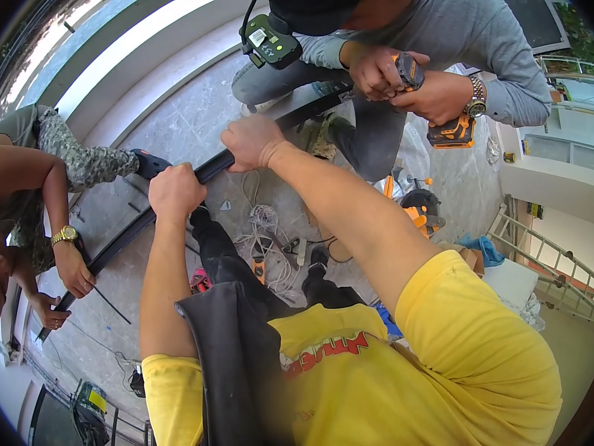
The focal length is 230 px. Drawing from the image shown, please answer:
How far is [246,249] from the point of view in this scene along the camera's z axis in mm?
1083

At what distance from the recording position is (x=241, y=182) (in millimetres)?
1015

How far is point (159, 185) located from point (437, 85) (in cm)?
48.0

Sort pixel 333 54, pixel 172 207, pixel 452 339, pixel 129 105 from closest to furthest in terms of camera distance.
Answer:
pixel 452 339 < pixel 172 207 < pixel 333 54 < pixel 129 105

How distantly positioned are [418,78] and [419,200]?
75.5 cm

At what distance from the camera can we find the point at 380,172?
26.69 inches

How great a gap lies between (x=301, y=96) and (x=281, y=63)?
0.85m

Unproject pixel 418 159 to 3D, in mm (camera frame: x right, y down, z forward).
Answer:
(759, -401, 1248)

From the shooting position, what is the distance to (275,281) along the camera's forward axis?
1.16 m

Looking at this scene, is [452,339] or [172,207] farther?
[172,207]

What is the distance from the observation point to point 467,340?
0.12 meters

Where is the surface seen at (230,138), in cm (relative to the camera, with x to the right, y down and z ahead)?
(-11.5, -14.8, 36.7)

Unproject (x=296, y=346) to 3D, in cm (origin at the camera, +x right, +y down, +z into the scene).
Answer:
(-0.1, 21.6, 35.9)

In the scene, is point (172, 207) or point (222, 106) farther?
point (222, 106)

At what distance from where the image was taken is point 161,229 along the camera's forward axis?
1.025 ft

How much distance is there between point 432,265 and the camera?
0.18m

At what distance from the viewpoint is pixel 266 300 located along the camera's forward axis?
1.848ft

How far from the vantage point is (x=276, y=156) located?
0.37 metres

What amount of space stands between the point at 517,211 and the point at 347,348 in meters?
2.96

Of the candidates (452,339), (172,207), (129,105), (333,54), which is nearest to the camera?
(452,339)

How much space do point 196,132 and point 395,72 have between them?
893 mm

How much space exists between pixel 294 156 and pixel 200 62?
82.2 cm
